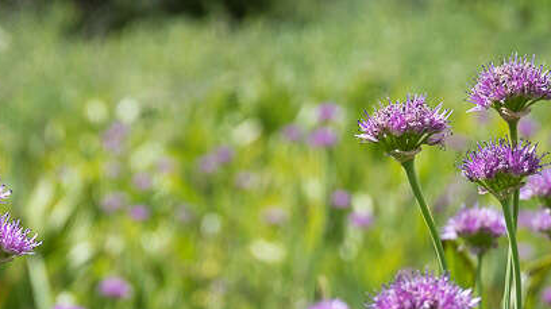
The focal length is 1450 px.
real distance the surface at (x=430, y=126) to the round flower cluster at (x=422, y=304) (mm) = 75
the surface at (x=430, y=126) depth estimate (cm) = 56.5
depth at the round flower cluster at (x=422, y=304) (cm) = 54.0
